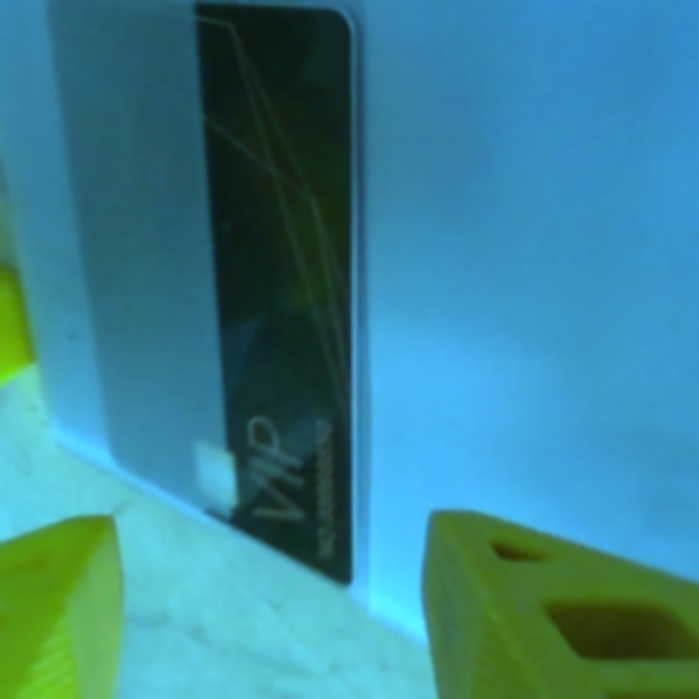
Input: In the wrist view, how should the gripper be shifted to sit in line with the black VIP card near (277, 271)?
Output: Right by 0.001 meters, then up by 0.021 meters
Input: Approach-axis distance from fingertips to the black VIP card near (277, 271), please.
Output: About 0.030 meters
